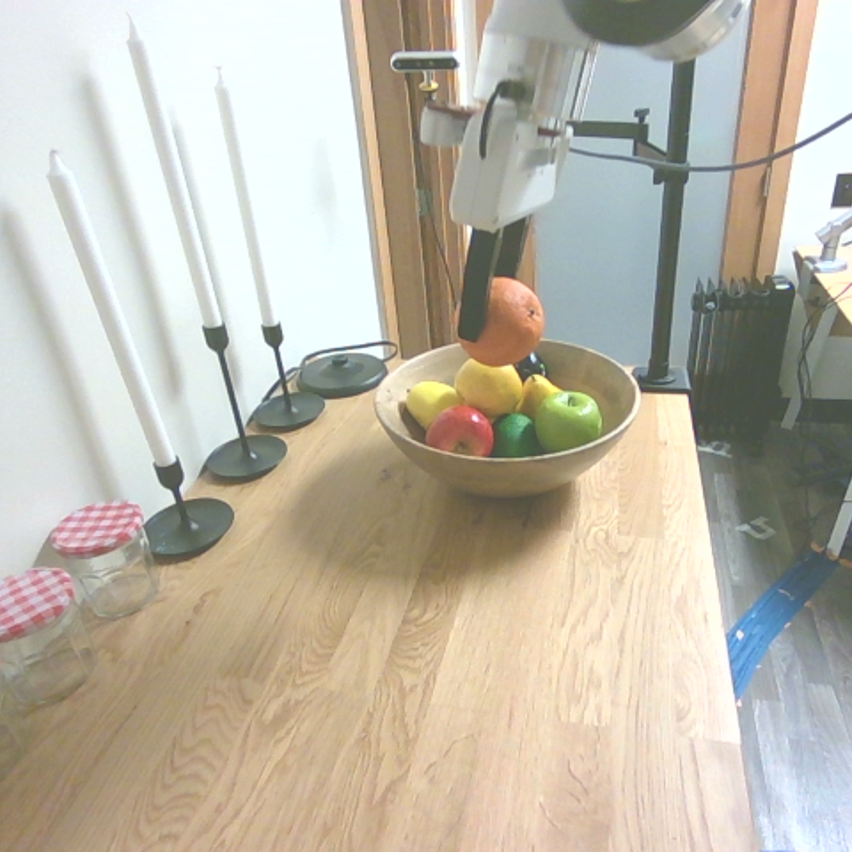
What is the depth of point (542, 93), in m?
0.498
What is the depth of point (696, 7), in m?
0.379
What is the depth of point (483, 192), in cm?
47.8
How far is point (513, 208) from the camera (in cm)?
52.3
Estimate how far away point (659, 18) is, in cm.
38.4
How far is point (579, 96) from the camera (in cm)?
51.3
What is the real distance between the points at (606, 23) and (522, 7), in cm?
11.1
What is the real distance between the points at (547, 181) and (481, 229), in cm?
11.2
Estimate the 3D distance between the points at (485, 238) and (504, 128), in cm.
9.1
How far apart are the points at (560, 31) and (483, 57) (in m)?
0.060
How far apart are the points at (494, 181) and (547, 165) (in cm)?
13.5
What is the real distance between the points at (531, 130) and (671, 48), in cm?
10.4
